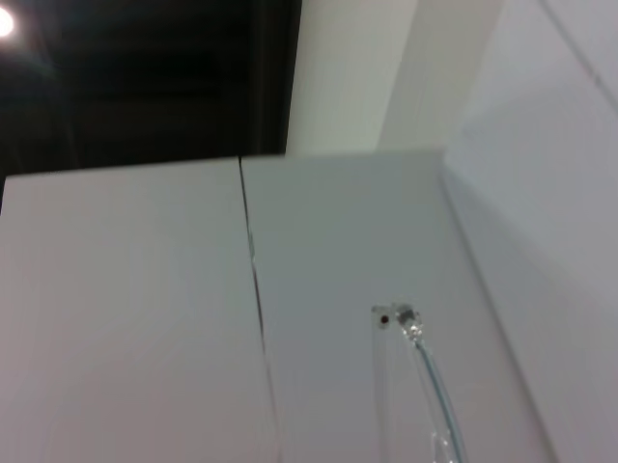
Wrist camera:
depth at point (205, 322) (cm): 84.7
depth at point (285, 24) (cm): 235.1
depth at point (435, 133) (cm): 121.9
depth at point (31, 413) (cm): 76.6
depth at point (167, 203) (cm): 93.9
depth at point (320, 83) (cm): 197.8
